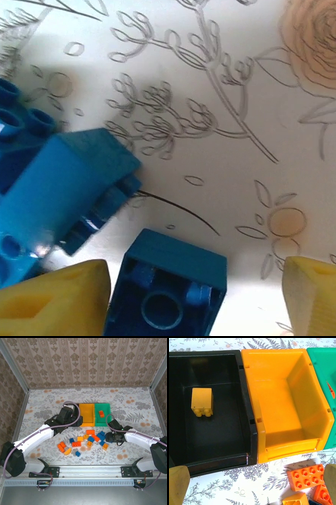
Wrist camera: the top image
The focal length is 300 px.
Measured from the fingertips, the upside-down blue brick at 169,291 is 1.0 cm away.
